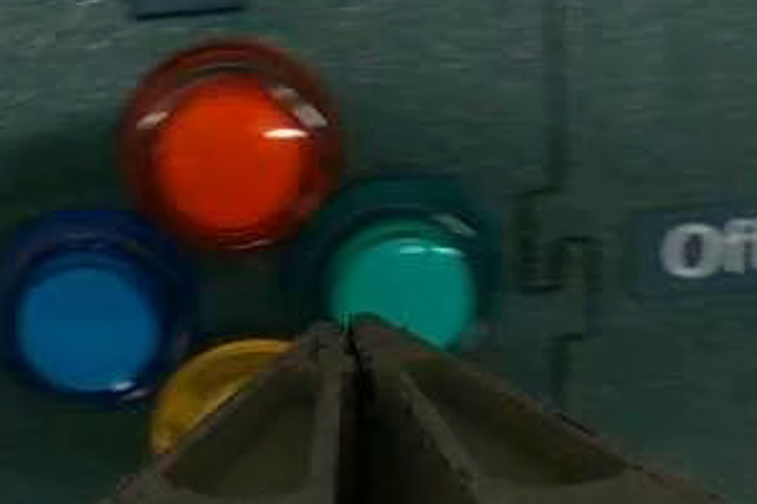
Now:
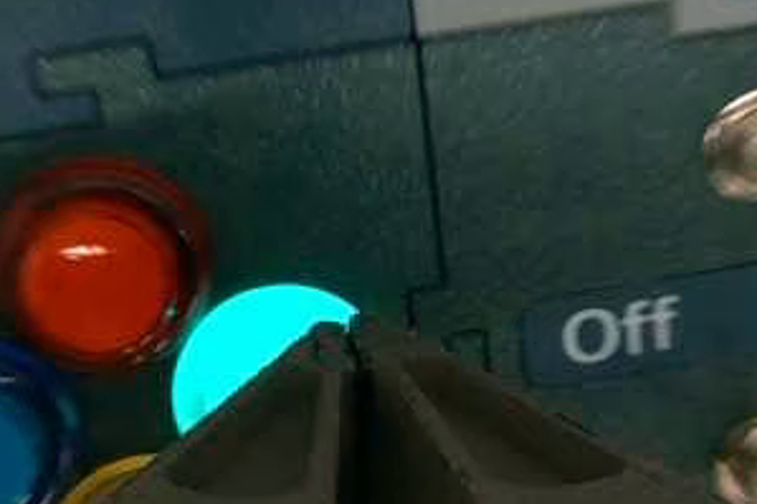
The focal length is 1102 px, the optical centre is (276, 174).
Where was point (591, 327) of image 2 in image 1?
[694, 243]
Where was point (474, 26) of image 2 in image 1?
out of view
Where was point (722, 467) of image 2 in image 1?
out of view
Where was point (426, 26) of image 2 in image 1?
out of view
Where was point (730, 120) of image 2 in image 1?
out of view
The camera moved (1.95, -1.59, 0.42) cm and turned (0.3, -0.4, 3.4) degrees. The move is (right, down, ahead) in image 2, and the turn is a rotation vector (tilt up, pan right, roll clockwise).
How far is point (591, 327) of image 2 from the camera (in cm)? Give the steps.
Match in image 1: (694, 243)
Lens distortion: small
Without the rotation = (694, 243) rotated by (-0.3, 0.4, -3.4) degrees = (706, 224)
Parallax in x = 706 − 591 = 115 px
Pixels from centre = 706 − 276 = 430 px
Depth = (focal length × move right − pixels from centre × move ahead) ÷ parallax = (1102 × 1.95 − 430 × 0.42) ÷ 115 = (2148.9 − 180.6) ÷ 115 = 1968.3 ÷ 115 = 17.1 cm
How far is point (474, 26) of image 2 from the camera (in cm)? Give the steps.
Match in image 1: out of view, so can't triangulate
Estimated depth ≈ 15.5 cm
